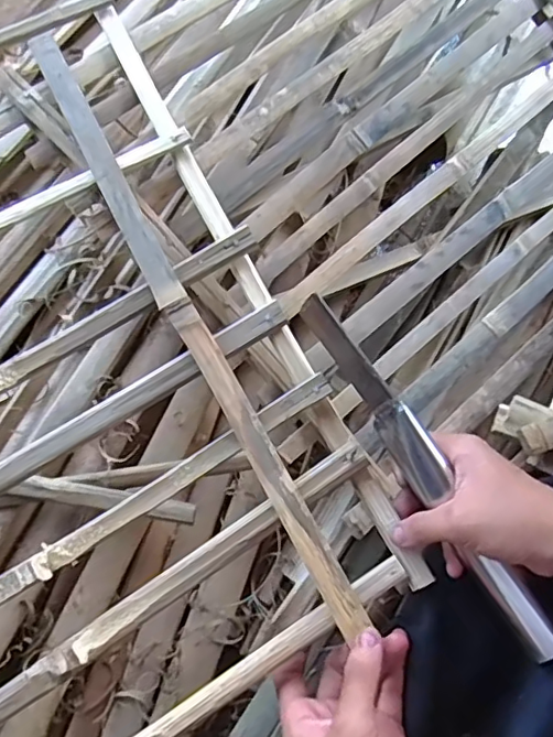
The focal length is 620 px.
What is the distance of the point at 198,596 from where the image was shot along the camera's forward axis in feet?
1.579

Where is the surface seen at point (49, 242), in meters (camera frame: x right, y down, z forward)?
(-0.189, -0.105, 0.516)

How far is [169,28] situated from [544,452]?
0.470 metres

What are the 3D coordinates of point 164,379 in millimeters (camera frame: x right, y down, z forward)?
(-78, 8, 435)

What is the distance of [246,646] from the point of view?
483 mm

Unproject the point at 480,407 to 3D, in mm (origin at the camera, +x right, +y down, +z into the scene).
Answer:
(167, 31, 507)

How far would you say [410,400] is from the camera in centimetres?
49.8

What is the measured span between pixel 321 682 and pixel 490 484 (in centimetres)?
16.8

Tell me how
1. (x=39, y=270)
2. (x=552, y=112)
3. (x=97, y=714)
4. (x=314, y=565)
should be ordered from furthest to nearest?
1. (x=552, y=112)
2. (x=39, y=270)
3. (x=97, y=714)
4. (x=314, y=565)

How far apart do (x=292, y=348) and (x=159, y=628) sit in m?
0.235

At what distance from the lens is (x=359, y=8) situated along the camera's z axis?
574 mm

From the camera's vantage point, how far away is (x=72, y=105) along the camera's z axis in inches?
18.74

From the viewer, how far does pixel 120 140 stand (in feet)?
1.758

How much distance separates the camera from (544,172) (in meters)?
0.574

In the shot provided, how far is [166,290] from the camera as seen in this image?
43.9 cm

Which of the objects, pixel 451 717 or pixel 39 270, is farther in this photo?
pixel 39 270

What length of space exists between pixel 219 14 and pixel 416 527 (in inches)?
19.56

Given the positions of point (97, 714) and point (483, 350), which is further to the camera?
point (483, 350)

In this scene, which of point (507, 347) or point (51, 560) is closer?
point (51, 560)

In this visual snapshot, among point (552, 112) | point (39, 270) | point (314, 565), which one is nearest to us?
point (314, 565)

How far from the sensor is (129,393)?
43.0 cm

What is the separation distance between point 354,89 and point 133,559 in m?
0.442

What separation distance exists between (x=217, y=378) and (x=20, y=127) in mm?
288
